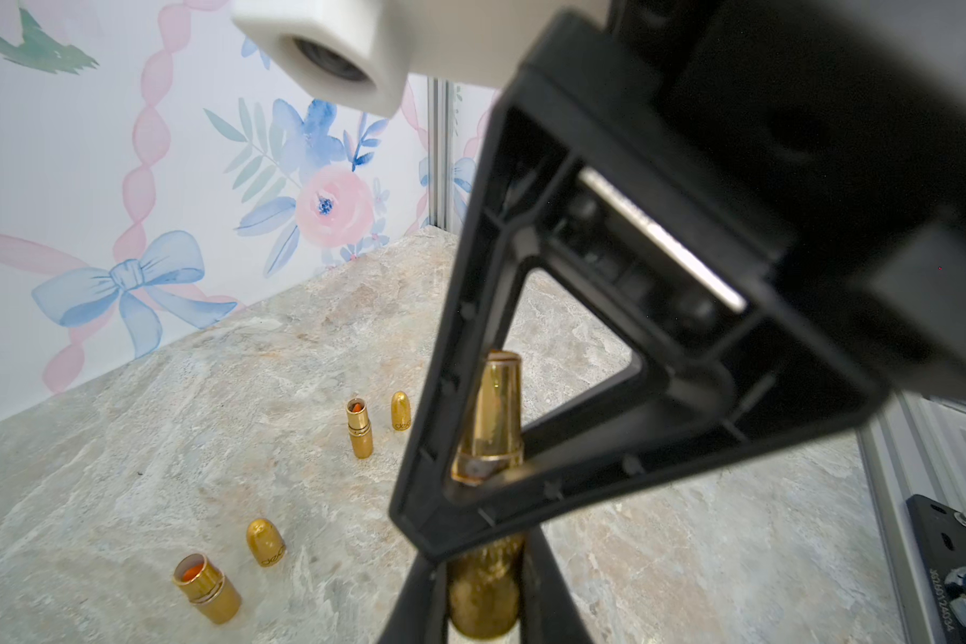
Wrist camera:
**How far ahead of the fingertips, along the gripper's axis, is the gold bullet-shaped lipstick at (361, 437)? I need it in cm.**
approximately 18.2 centimetres

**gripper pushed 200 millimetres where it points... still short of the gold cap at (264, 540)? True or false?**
false

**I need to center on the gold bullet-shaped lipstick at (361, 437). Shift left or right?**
left

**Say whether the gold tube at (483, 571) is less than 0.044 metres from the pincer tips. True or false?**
true

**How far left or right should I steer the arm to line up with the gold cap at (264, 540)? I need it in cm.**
15.4 centimetres to the left

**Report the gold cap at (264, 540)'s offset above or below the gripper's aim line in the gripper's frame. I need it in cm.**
15.2 centimetres down

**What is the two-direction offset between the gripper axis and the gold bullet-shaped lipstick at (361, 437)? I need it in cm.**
10.9 centimetres to the left, then 13.9 centimetres down

